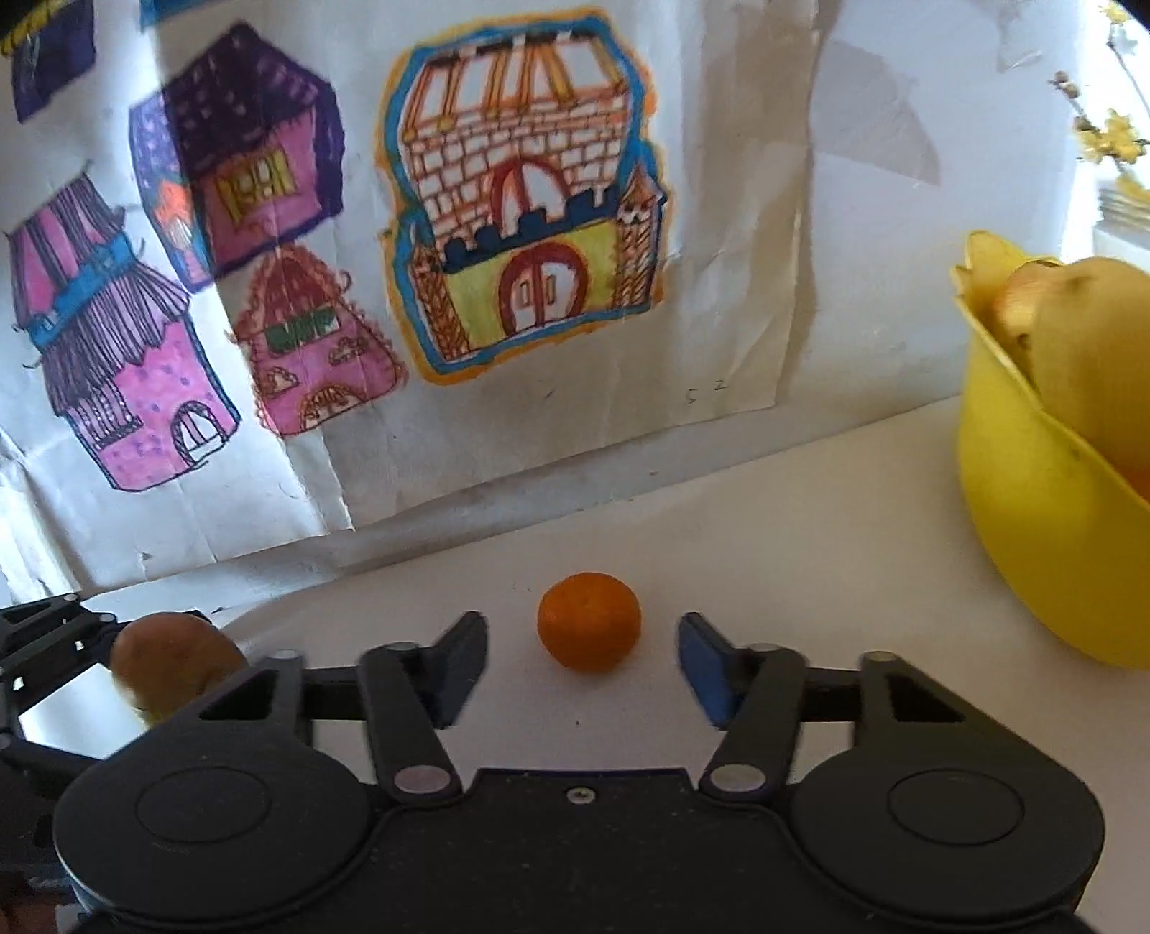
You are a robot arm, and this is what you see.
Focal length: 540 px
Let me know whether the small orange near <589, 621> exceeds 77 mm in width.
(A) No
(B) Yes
A
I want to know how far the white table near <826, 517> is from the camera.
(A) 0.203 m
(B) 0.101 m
A
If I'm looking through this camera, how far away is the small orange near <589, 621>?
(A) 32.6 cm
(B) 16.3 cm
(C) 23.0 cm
B
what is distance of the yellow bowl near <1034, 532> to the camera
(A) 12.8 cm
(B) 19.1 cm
A
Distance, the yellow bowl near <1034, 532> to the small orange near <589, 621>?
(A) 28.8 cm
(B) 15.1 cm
B
